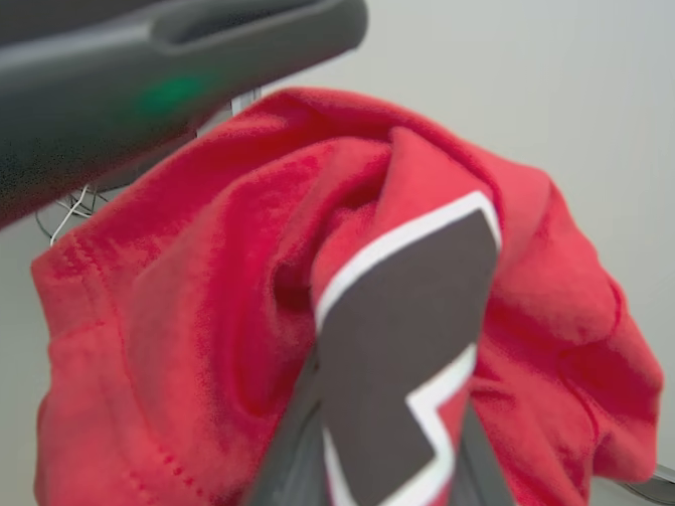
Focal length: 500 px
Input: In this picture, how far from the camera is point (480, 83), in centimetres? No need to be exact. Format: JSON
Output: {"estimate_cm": 60}
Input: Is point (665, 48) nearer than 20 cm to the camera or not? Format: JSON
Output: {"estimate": false}
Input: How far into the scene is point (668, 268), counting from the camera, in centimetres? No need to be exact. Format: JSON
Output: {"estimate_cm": 53}
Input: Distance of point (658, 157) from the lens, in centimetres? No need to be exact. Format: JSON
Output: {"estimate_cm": 51}
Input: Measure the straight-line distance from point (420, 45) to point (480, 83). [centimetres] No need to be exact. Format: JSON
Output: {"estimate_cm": 9}
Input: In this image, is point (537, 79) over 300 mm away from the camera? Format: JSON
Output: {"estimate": true}
